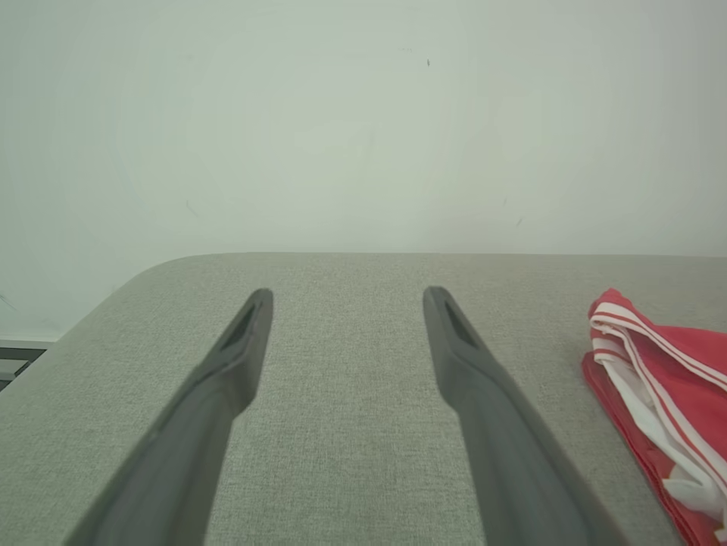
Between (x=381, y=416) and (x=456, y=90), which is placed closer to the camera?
(x=381, y=416)

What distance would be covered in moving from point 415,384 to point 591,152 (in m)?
0.560

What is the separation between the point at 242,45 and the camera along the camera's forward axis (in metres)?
0.556

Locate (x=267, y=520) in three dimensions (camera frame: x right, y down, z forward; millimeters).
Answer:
(-53, 137, 192)

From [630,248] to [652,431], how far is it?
0.581m

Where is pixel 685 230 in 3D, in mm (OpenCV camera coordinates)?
(580, -77, 675)

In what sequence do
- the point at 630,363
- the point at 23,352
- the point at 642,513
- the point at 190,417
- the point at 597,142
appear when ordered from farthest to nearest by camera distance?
the point at 23,352 → the point at 597,142 → the point at 630,363 → the point at 642,513 → the point at 190,417

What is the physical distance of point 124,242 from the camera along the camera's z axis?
2.224 feet

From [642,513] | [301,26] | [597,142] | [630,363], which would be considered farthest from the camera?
[597,142]

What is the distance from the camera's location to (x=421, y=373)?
28.2cm

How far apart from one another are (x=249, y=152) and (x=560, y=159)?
20.35 inches

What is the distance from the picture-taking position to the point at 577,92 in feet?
1.926

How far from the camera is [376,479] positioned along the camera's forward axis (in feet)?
0.696

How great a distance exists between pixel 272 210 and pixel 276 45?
25.4cm

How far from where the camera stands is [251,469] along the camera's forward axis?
21.6 cm

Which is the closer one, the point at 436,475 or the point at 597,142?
the point at 436,475

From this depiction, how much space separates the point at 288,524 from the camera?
0.191m

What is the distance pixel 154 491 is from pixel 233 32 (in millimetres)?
656

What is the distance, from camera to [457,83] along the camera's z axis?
57.9 cm

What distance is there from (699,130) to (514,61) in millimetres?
334

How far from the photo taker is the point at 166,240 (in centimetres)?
67.5

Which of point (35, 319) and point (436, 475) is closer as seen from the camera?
point (436, 475)

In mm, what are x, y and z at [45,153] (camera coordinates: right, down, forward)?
(-566, -214, 614)
